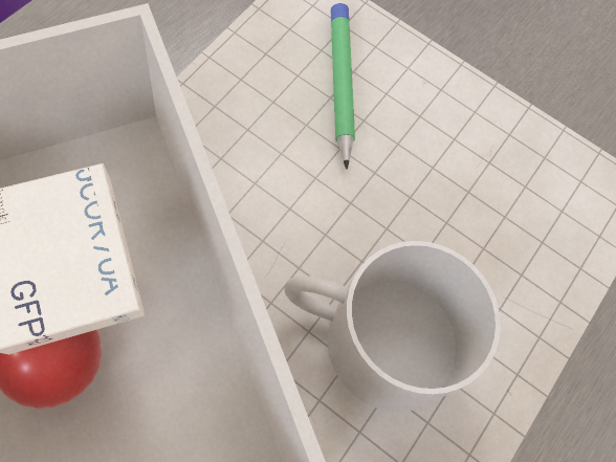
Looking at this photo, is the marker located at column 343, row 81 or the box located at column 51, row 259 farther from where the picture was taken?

marker

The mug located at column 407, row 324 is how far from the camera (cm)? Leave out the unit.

47.3

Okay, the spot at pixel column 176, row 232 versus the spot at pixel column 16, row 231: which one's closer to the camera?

spot at pixel column 16, row 231

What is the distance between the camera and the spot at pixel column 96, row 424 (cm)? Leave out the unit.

42.5

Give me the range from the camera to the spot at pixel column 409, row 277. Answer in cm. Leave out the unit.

47.0

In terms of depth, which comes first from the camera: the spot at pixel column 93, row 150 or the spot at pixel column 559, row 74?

spot at pixel column 93, row 150

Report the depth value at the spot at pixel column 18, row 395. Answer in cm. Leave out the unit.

37.9

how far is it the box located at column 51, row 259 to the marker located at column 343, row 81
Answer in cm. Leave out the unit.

27.1

